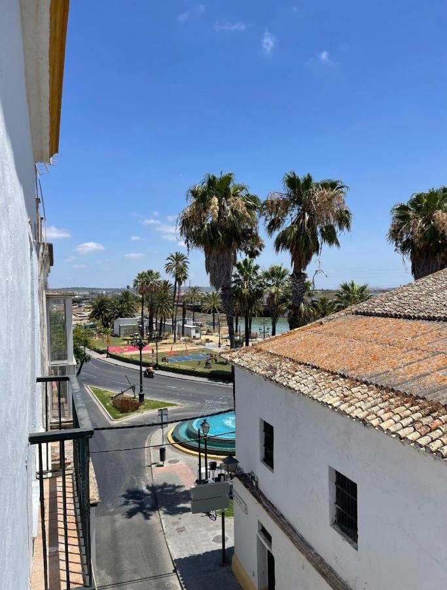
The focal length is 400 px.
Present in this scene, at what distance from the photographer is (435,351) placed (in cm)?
688

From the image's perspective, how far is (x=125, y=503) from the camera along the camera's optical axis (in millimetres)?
15328

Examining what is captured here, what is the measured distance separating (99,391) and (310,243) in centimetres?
2103

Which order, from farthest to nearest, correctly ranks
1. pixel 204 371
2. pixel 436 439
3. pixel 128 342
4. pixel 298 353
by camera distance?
1. pixel 128 342
2. pixel 204 371
3. pixel 298 353
4. pixel 436 439

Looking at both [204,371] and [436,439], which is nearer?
[436,439]

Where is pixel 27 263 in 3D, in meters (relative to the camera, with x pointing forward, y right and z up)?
(3.58, -1.76, 0.28)

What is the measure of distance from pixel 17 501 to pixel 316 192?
16954 mm

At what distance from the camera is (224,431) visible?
2225 centimetres

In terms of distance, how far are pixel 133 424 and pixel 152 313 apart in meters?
38.1

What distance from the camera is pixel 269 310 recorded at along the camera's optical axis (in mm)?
31438

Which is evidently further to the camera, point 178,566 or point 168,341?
point 168,341

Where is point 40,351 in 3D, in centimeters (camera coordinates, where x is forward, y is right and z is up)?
(635, -291, -90)

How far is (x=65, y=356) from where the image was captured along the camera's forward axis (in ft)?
42.5

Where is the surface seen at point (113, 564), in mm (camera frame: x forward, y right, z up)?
(11750, -3246, -7952)

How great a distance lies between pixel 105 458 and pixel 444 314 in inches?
662

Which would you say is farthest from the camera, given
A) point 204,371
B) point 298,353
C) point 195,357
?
point 195,357

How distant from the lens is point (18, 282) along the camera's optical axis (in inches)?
104

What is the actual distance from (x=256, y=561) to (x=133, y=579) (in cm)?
368

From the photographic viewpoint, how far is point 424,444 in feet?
14.9

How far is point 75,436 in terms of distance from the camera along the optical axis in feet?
9.89

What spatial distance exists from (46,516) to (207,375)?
98.5 feet

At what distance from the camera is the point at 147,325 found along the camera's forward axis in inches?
2729

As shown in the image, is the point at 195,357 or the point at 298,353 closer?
the point at 298,353
